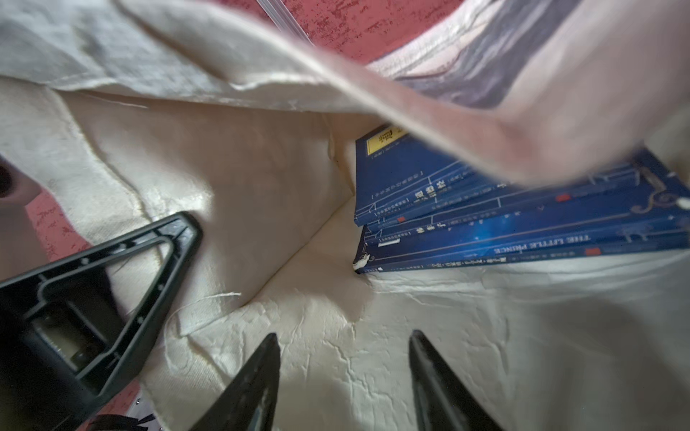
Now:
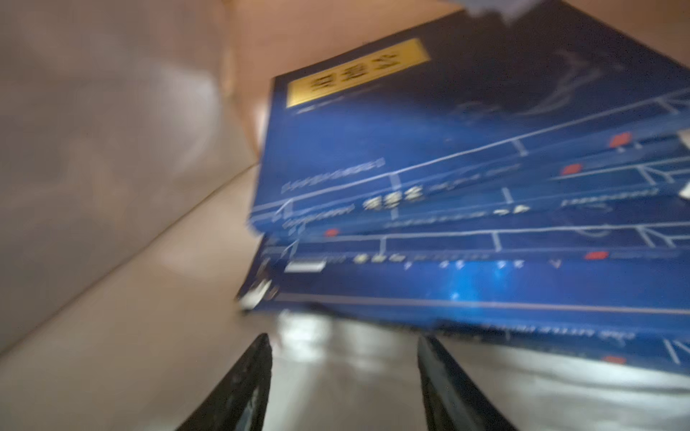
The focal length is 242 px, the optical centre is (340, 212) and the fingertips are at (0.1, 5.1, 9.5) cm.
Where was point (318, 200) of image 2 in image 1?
[390, 199]
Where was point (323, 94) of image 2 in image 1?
[387, 143]
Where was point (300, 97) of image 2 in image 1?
[374, 147]
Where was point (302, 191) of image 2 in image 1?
[380, 197]
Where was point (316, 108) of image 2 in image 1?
[384, 152]
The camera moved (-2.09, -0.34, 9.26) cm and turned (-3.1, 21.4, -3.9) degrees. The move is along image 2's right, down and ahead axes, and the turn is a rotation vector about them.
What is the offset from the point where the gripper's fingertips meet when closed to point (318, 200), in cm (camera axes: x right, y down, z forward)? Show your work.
Same point in image 1: (390, 199)
Lens distortion: small, but non-square pixels can throw off triangulation
Depth by eye ≈ 12.0 cm
Right of the camera = (x - centre x) * depth / focal length = (318 - 340) * 12.0 / 242 = -1.1 cm
Down from the camera = (y - centre y) * depth / focal length = (200 - 212) * 12.0 / 242 = -0.6 cm
Offset = (right, down, depth) - fingertips = (-1.1, -0.6, 12.0) - (0.1, 5.1, 9.5) = (-1.2, -5.7, 2.5) cm
Between the fingers? no
